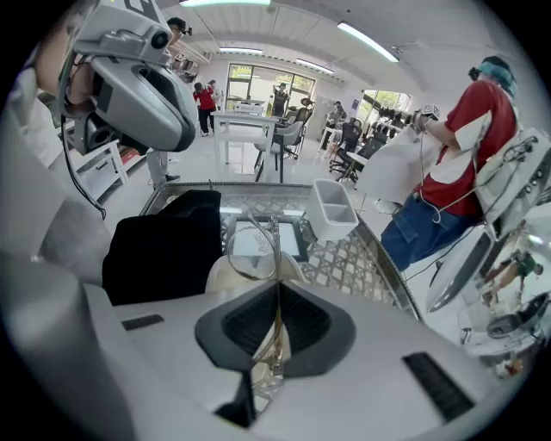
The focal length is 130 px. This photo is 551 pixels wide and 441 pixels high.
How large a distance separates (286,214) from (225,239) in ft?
0.546

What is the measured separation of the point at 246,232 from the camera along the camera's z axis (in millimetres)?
253

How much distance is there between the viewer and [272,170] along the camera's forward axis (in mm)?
2014

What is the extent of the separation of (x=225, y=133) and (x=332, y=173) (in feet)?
6.854

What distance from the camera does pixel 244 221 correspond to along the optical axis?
27.0 cm

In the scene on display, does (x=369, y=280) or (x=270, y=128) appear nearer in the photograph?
(x=369, y=280)

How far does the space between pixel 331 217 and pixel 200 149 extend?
297.1 cm

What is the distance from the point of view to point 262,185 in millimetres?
392

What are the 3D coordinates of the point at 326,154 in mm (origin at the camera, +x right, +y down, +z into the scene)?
(1273, -1707, 3252)

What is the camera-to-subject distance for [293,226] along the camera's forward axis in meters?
0.283

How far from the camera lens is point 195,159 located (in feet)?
6.238

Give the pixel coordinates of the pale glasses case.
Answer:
(217, 277)

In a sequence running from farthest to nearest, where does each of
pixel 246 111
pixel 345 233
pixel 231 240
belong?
pixel 246 111 > pixel 345 233 > pixel 231 240

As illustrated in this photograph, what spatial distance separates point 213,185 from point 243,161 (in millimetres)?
1979

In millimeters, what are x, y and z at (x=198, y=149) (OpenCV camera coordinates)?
(-1683, -1379, 2220)

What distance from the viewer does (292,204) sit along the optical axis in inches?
14.66

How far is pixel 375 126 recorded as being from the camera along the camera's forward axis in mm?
2348

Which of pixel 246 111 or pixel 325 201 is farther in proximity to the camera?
pixel 246 111
